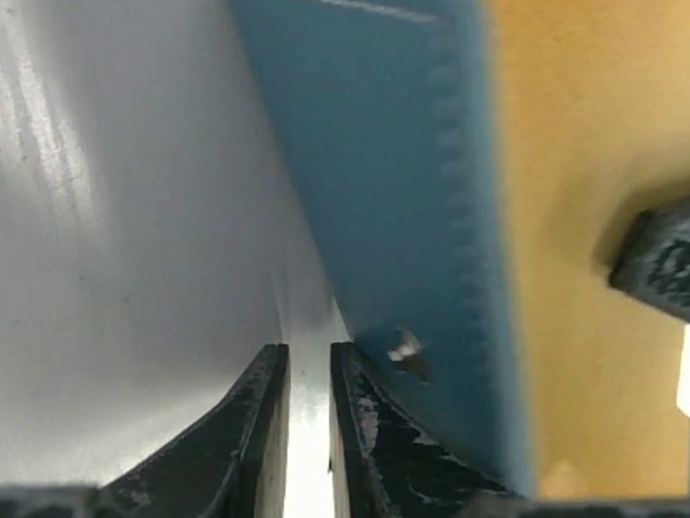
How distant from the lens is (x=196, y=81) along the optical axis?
125 millimetres

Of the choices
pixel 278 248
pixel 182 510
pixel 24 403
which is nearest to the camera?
pixel 182 510

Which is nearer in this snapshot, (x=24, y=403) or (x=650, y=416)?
(x=650, y=416)

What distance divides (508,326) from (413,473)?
2.2 cm

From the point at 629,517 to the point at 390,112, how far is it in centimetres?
6.5

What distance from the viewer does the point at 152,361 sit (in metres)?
0.134

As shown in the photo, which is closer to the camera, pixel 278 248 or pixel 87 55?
pixel 87 55

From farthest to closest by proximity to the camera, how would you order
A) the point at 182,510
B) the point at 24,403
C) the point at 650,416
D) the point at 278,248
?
1. the point at 278,248
2. the point at 24,403
3. the point at 650,416
4. the point at 182,510

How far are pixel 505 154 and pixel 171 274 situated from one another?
0.073 metres

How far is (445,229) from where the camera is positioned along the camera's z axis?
90 mm

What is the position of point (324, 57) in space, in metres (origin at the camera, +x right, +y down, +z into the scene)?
(-0.003, -0.028, 0.100)

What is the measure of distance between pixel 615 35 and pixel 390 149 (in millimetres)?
30

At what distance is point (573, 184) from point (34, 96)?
8.0cm

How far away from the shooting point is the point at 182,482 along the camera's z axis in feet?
0.255

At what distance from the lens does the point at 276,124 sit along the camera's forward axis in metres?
0.132

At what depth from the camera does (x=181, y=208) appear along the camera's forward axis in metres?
0.129

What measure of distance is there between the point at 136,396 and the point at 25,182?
45 millimetres

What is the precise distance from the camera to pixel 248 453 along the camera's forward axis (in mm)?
87

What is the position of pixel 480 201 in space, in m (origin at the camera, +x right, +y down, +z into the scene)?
(0.015, -0.006, 0.081)

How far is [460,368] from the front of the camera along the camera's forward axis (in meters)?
0.101

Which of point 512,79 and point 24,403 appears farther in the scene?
point 24,403

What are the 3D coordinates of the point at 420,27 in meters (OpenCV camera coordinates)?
(0.008, -0.024, 0.076)

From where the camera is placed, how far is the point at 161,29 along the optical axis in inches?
4.68
